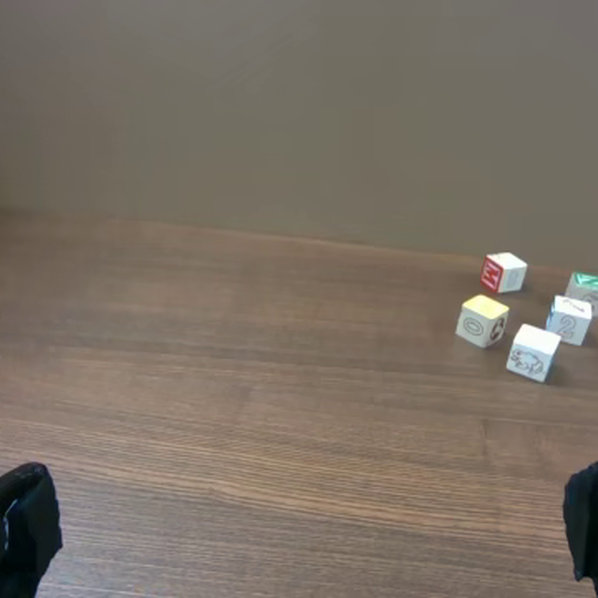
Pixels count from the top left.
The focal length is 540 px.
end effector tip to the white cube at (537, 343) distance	0.357 m
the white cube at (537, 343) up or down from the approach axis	down
